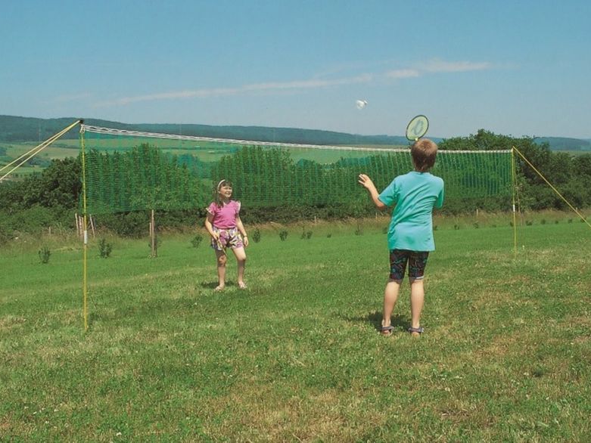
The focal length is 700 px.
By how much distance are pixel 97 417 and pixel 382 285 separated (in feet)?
23.0

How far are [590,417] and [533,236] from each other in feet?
68.9

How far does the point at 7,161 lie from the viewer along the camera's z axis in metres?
55.7

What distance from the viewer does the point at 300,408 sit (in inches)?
205

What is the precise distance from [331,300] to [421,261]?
9.25 feet

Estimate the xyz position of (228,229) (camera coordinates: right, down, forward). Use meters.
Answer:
(-1.10, 0.13, 11.44)

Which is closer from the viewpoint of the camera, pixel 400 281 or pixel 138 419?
pixel 138 419

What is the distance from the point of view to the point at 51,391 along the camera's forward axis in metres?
5.95

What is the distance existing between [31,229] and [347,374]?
2918 centimetres

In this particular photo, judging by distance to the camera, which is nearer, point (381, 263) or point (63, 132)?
point (63, 132)

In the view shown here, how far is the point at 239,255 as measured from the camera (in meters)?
11.4

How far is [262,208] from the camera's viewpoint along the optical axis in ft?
120

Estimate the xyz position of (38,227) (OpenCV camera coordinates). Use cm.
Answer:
(-1226, 27, 3351)

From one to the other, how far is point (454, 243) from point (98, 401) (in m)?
18.5

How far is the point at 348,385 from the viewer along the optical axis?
5.75 m

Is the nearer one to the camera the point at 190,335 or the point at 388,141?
the point at 190,335

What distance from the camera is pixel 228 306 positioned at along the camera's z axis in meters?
9.91

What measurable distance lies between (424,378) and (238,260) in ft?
20.0

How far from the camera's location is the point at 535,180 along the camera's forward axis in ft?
200

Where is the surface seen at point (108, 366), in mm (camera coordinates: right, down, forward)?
(-1783, 1382, 6695)

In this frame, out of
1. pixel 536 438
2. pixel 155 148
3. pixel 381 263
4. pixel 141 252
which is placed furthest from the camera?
pixel 141 252

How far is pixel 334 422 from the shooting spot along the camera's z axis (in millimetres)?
4905

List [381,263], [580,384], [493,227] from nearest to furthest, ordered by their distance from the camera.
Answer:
[580,384]
[381,263]
[493,227]
